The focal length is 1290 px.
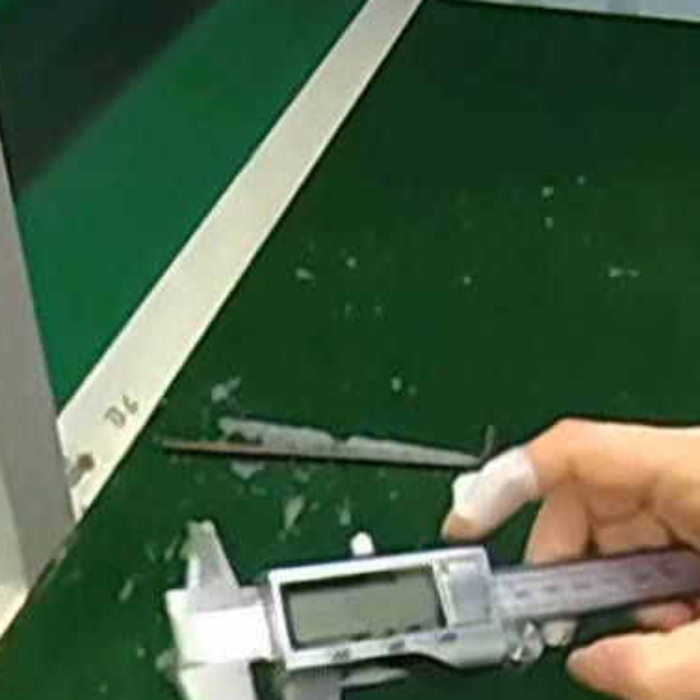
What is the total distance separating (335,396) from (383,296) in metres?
0.077

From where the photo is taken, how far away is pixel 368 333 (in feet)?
2.100

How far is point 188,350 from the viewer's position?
2.091 ft

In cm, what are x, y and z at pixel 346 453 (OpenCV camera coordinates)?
(-0.1, 4.5, 57.3)

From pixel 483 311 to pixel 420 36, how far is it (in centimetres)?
42.0

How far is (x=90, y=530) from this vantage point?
548mm

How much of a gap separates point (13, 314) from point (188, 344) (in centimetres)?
17.2

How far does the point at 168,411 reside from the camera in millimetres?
601

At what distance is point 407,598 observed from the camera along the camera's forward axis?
1.107 feet

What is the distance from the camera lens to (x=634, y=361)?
61.0 cm

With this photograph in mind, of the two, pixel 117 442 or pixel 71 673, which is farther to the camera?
pixel 117 442

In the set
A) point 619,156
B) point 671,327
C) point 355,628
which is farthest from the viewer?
point 619,156

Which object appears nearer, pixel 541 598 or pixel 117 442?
pixel 541 598

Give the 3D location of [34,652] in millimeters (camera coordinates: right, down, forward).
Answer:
(-115, 110, 499)

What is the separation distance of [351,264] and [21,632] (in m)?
0.267

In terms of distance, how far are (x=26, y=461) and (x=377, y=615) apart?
0.711 feet

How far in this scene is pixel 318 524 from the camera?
0.540 m

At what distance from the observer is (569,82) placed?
949mm

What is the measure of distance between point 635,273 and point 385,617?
37.9cm

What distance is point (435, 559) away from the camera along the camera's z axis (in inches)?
13.57

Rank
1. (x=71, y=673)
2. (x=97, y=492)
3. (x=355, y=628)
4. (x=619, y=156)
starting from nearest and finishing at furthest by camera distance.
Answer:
1. (x=355, y=628)
2. (x=71, y=673)
3. (x=97, y=492)
4. (x=619, y=156)

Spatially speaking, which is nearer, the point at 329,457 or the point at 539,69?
the point at 329,457

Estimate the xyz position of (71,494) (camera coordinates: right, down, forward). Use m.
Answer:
(-0.115, 0.059, 0.558)
